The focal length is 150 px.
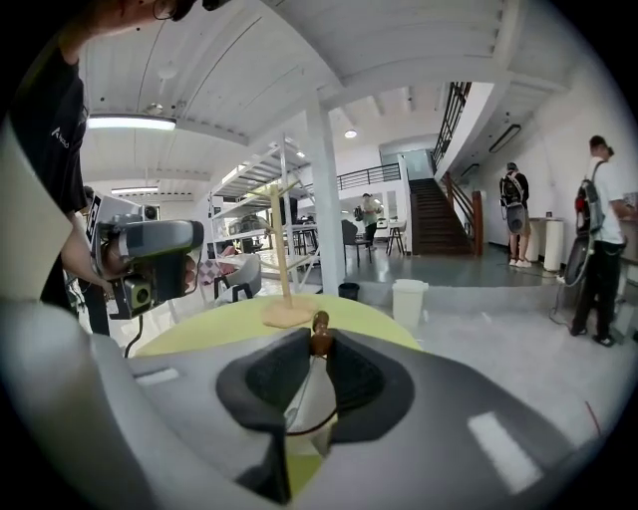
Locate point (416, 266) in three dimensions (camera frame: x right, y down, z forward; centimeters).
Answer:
(167.6, 21.9, 235.7)

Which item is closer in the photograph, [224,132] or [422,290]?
[422,290]

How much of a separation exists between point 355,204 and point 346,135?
3.42 metres

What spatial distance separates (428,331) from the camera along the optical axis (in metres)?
1.23

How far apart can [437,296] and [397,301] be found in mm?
559

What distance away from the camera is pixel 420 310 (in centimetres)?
128.3

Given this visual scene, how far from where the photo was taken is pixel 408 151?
20.933 feet

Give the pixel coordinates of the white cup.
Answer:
(312, 403)

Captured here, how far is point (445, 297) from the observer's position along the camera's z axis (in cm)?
138.4

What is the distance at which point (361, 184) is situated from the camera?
7.22 meters

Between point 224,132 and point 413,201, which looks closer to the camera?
point 224,132

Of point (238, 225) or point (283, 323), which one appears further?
point (238, 225)

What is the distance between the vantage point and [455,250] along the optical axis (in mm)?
2823

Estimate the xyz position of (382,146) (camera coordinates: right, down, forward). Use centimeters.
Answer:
(330.2, -567.2, 665.1)

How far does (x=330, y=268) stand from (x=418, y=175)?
7.91 metres

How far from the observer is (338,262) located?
1902 mm

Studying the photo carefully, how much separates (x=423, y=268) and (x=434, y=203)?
3468 millimetres

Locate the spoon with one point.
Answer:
[320, 325]

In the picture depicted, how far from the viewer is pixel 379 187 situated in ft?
22.26
